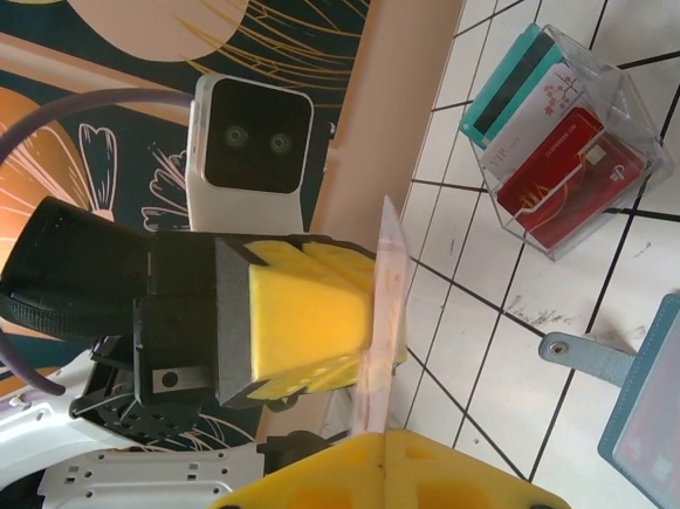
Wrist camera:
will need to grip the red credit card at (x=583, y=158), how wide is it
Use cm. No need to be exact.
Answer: 6 cm.
